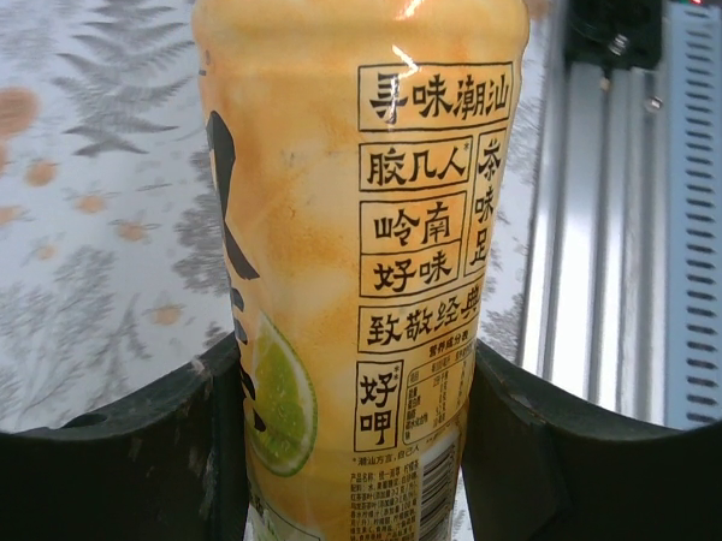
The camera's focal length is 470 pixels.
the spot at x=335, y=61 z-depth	6.4 centimetres.
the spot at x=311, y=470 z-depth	9.0 centimetres.
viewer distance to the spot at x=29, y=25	34.5 centimetres.
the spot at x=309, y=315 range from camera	7.9 centimetres.
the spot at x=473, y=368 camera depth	10.0 centimetres.
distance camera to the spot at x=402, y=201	7.1 centimetres.
